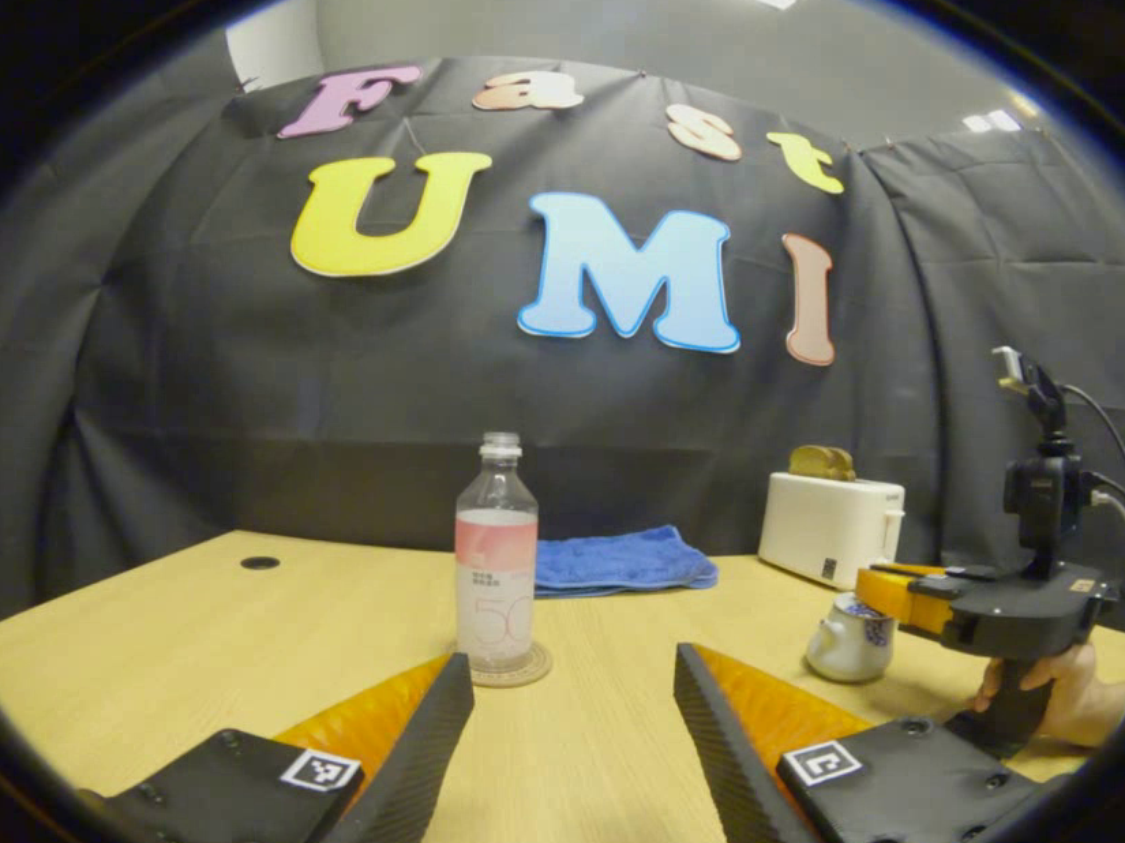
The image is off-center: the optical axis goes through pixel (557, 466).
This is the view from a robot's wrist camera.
**Question:** Give the 3D coordinates of the bottle relative to the camera origin, in meters, with the axis convention x right, y down, z forward.
**Answer:** -0.046, 0.027, 0.314

